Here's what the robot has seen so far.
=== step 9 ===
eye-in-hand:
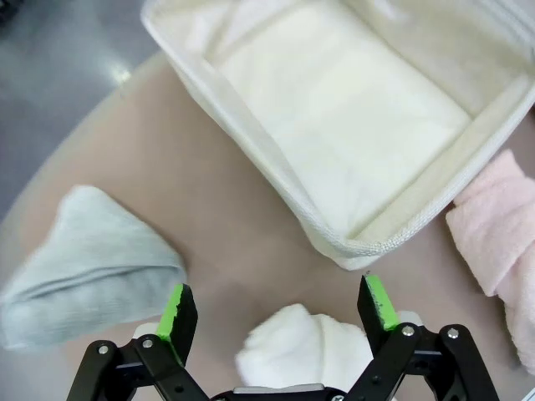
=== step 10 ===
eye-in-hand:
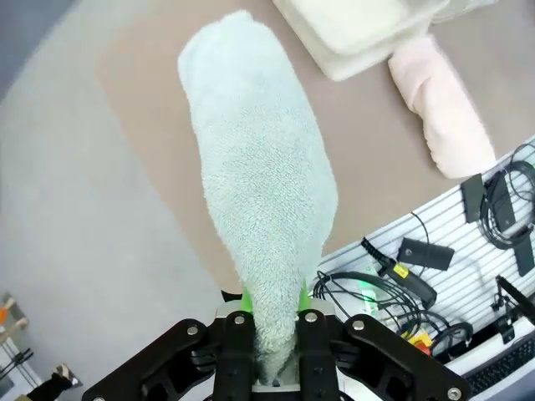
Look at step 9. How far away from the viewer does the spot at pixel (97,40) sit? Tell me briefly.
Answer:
The spot at pixel (97,40) sits about 65.8 in away.
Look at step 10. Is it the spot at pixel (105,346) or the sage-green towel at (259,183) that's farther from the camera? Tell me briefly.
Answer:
The spot at pixel (105,346), I'd say.
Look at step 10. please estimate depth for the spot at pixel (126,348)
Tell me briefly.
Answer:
Its depth is about 76.1 in.
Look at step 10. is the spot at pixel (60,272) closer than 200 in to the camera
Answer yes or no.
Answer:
yes
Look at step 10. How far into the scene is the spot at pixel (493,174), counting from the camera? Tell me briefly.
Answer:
The camera is 23.6 in from the spot at pixel (493,174).
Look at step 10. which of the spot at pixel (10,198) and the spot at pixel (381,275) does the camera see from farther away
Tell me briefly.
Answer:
That would be the spot at pixel (10,198).
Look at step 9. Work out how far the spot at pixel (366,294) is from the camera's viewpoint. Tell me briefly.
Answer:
Its depth is about 5.1 in.
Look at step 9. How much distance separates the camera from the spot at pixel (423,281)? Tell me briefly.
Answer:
Roughly 10.0 in.
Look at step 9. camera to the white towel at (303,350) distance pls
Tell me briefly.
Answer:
8.2 in.
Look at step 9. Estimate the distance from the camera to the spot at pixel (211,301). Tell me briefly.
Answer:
Looks like 11.4 in.
